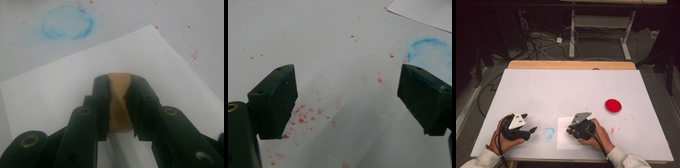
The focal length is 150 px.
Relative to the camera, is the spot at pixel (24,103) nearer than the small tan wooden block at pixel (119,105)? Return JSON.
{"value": false}
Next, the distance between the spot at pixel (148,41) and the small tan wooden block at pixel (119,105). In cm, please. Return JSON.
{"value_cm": 7.7}
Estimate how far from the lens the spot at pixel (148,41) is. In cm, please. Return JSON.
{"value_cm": 14.0}
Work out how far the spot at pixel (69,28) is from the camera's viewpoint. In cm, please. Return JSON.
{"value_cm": 14.2}
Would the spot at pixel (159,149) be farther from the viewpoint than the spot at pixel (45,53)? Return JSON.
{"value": false}
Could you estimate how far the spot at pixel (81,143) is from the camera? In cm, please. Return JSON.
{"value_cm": 5.3}
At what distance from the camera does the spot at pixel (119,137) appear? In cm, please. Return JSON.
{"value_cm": 9.9}
